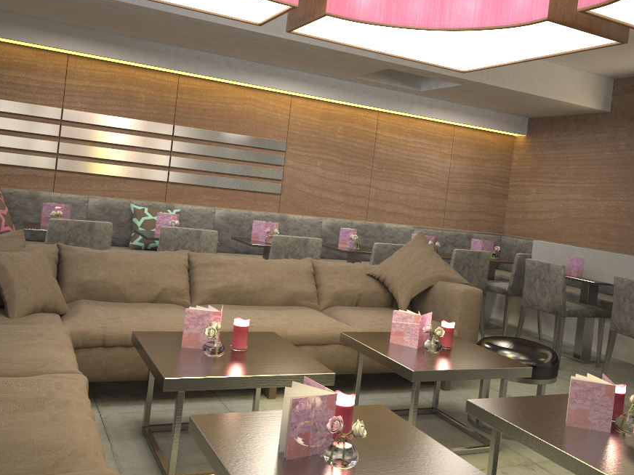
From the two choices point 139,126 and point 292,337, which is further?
point 139,126

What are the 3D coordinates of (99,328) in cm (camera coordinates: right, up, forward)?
(-98, -41, 297)

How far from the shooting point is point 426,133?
673 centimetres

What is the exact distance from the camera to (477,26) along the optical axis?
278cm

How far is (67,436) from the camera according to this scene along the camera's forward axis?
171 cm

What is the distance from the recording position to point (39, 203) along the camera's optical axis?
16.6 feet

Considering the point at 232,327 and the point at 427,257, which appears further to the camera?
the point at 427,257

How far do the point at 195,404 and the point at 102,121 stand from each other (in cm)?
303

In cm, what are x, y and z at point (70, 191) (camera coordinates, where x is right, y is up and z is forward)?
(-203, 38, 532)

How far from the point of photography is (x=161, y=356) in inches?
97.8

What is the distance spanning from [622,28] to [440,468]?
2046 millimetres

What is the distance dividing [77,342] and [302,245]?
6.57 ft

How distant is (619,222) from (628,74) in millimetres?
1379

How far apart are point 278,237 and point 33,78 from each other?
241cm

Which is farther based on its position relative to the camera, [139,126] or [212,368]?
[139,126]

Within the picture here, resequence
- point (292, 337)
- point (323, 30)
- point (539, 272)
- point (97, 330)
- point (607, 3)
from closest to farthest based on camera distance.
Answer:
point (607, 3) < point (97, 330) < point (323, 30) < point (292, 337) < point (539, 272)

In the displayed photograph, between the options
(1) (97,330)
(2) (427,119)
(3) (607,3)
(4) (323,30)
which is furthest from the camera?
(2) (427,119)

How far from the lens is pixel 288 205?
616cm

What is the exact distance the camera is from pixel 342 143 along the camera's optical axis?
6328 mm

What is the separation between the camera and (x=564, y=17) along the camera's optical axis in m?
2.55

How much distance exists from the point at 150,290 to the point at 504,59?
2255 millimetres

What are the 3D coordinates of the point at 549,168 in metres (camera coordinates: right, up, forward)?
(2.47, 0.73, 6.75)

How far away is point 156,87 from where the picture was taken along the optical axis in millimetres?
5508
